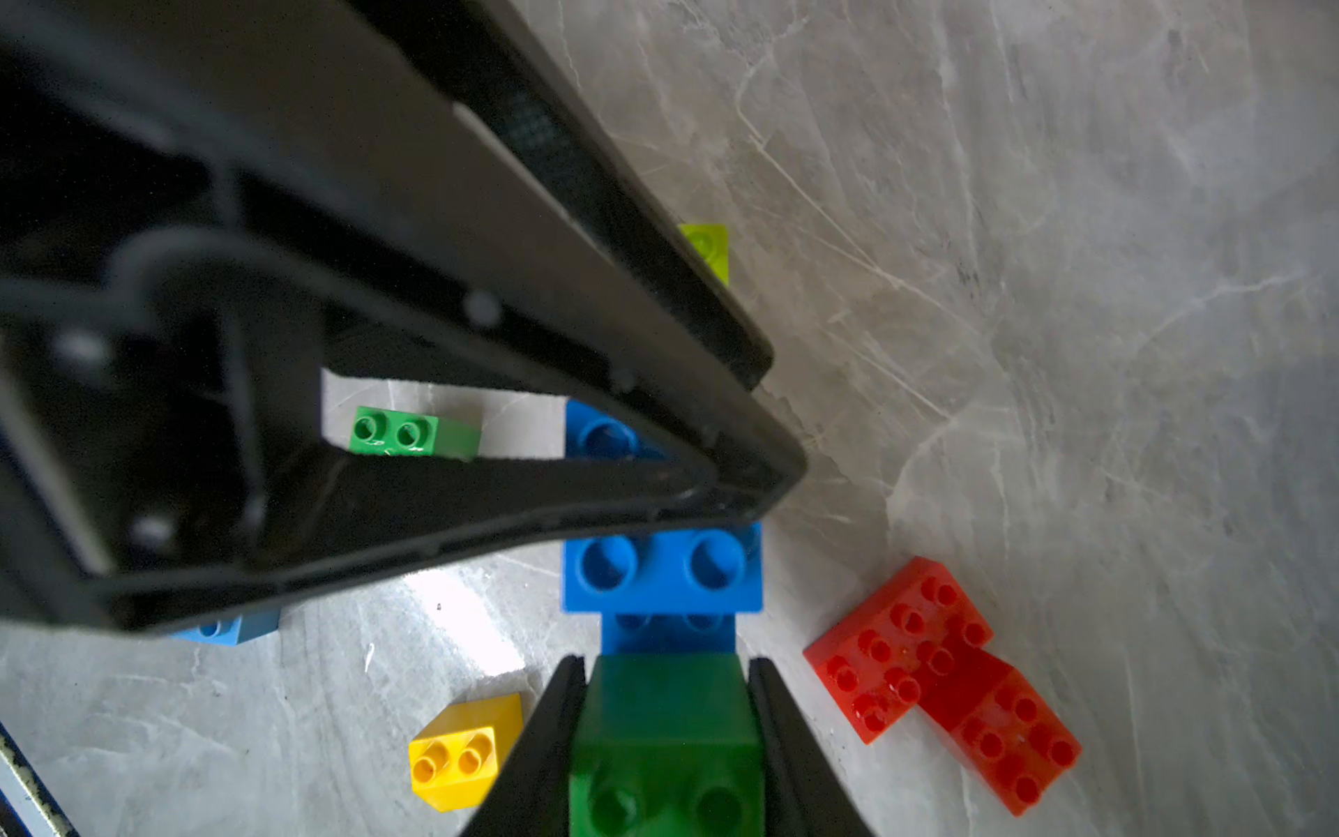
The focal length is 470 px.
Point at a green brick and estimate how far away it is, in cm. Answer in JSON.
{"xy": [667, 745], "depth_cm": 7.4}
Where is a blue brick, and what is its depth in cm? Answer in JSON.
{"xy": [690, 570], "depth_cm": 7.4}
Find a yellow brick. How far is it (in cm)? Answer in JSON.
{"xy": [462, 745], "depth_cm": 16.9}
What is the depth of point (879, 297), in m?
0.22
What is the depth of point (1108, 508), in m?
0.20
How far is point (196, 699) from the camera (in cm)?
20.1
